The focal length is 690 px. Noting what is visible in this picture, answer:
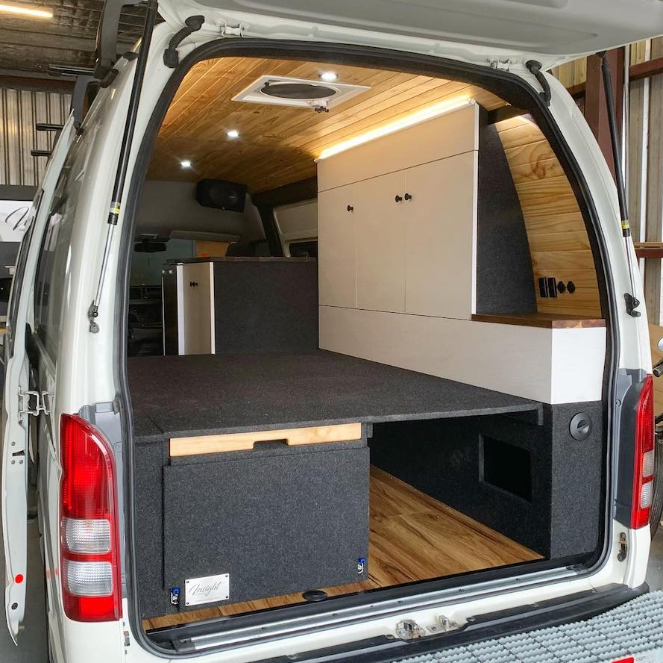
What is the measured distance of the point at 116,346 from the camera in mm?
1386

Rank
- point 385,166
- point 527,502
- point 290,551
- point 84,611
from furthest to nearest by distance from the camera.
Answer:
1. point 385,166
2. point 527,502
3. point 290,551
4. point 84,611

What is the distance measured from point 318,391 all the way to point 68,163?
1127 millimetres

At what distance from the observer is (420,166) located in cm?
305

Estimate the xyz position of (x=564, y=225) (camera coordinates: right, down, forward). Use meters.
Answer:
(0.88, -0.40, 2.59)

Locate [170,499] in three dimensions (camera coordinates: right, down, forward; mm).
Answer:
(-400, 418, 1716)

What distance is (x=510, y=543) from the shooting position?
7.91 feet

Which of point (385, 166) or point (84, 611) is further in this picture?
point (385, 166)

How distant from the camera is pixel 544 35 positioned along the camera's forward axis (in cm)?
167

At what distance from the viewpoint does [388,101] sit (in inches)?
118

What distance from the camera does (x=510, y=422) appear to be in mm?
2329

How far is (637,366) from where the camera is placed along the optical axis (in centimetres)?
190

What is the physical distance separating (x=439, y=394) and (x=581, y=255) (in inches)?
30.6

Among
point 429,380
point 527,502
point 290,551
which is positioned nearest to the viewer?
point 290,551

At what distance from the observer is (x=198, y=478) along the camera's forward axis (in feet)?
5.67

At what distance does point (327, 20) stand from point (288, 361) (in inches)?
89.0

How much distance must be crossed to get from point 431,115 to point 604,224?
1328 mm

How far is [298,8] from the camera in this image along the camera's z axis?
1.48 meters

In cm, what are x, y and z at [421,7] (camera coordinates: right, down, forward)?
(19, -70, 149)

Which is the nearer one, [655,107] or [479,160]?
[479,160]

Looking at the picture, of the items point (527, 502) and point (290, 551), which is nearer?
point (290, 551)

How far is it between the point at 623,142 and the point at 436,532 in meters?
4.13

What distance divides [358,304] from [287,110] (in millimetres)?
1085
